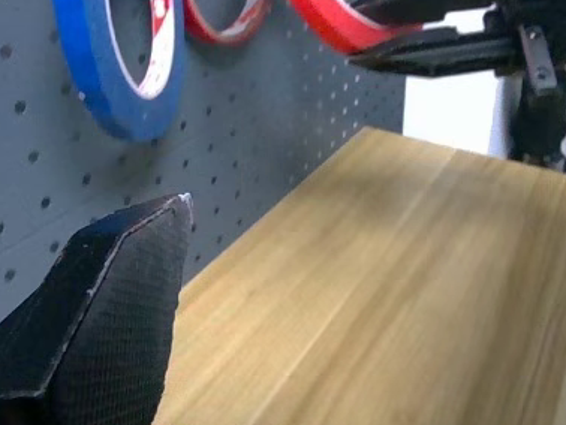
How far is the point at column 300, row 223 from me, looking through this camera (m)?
0.453 metres
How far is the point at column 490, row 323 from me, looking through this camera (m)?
0.363 metres
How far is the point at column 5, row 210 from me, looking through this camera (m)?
0.276 metres
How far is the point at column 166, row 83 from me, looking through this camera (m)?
0.295 metres
